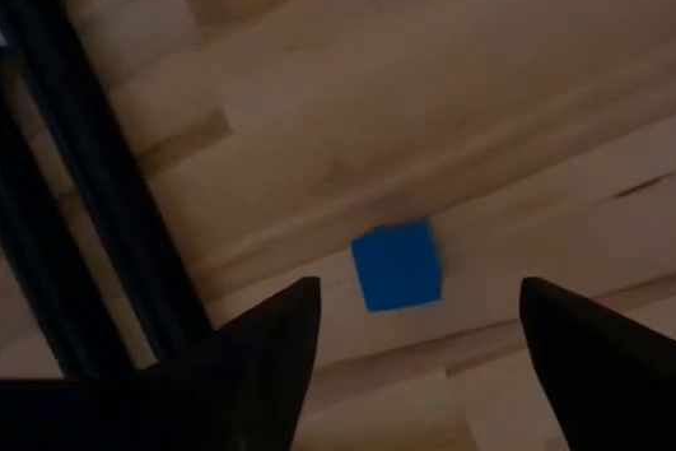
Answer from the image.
Query: How deep is the small blue block at pixel (397, 265) relative to the fingertips, in the gripper's pointing direction? No need to be exact. Answer in a sentence.
Result: The axial distance from the jaws to the small blue block at pixel (397, 265) is 5 cm.
